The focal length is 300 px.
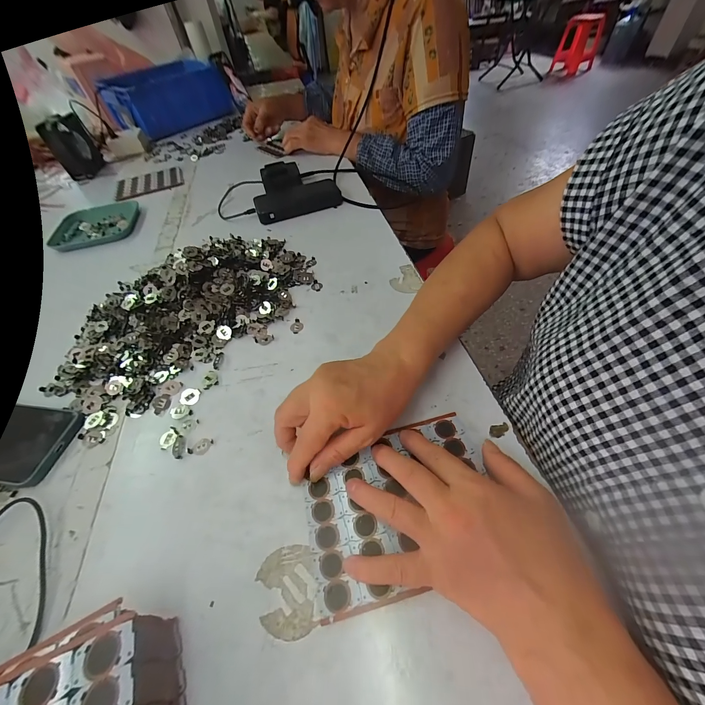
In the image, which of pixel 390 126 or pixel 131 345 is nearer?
pixel 131 345

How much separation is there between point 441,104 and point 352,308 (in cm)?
45.4

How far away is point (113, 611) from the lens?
17.1cm

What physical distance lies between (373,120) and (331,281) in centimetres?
42.8

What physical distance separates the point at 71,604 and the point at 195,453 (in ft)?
0.404

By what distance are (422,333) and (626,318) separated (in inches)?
5.33

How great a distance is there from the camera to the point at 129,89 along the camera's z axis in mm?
783

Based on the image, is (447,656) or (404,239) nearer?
(447,656)

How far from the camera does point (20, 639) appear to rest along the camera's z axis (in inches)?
8.19

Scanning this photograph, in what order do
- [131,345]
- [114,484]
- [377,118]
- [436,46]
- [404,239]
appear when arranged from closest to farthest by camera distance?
[114,484] < [131,345] < [436,46] < [377,118] < [404,239]

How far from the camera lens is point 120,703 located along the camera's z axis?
14.5 cm

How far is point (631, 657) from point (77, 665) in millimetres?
272

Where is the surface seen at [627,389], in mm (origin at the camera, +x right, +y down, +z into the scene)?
(158, 21, 172)

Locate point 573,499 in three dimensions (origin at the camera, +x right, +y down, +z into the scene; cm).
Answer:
(15.6, 10.4, 21.2)

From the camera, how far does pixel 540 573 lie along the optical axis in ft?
0.539

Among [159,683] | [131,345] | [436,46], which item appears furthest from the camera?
[436,46]

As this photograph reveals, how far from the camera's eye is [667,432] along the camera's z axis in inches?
6.16

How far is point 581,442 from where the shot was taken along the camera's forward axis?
19.3cm

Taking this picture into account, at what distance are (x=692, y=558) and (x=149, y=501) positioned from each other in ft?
1.178

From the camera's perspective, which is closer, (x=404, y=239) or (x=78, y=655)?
(x=78, y=655)

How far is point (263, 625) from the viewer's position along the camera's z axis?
8.01 inches

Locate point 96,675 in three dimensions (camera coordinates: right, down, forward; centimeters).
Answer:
(-13.0, 16.4, 15.2)

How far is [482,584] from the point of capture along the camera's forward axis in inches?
6.92
